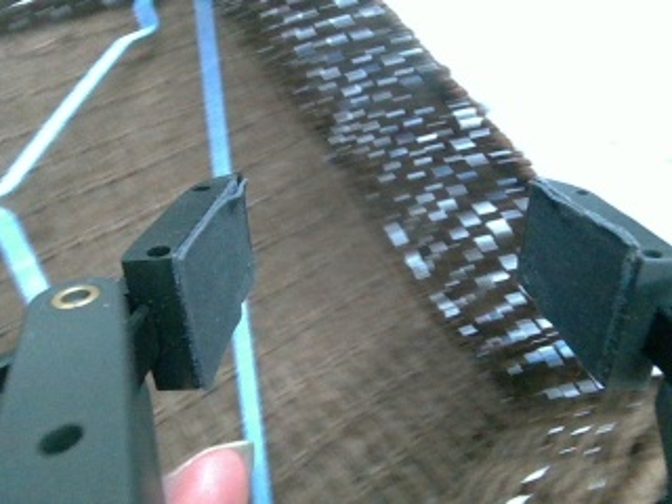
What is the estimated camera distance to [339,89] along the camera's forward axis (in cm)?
25.2

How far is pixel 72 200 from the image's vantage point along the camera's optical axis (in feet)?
0.812

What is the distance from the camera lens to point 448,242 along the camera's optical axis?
0.230 metres

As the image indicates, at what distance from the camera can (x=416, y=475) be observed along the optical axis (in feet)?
0.722

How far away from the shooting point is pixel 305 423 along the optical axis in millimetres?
221

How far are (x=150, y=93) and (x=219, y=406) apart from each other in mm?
194

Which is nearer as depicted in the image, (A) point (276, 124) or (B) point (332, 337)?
(B) point (332, 337)

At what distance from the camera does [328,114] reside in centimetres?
27.3

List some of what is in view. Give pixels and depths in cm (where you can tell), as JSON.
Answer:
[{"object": "hanger wire", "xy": [221, 127]}, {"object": "basket wall", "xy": [421, 179], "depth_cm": 22.6}]

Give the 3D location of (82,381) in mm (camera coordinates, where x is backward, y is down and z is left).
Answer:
(-58, 16, 32)

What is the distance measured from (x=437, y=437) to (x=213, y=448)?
11.0 centimetres

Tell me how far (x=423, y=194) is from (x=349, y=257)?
60 millimetres

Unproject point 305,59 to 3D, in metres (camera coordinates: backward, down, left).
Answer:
(-0.267, -0.113, 0.018)

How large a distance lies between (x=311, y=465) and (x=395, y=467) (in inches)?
1.63

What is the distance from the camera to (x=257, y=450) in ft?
0.695

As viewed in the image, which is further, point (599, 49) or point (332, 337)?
point (599, 49)

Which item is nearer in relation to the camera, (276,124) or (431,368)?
(431,368)

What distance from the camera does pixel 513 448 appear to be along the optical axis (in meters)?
0.205
